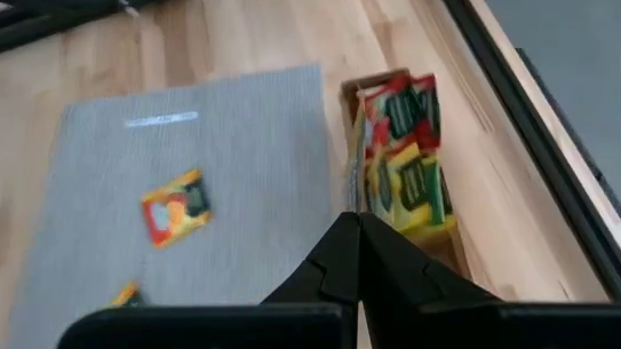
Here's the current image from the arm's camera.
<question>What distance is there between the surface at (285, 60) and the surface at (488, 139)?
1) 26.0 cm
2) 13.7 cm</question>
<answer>1</answer>
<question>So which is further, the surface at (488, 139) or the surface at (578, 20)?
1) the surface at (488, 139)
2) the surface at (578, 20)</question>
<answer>2</answer>
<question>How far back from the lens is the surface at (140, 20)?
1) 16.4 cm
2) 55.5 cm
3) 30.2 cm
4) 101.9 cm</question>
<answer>2</answer>
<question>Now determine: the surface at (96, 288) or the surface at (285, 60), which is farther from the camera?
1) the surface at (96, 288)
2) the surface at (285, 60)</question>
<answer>2</answer>
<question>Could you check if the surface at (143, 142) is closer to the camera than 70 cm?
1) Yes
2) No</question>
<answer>1</answer>
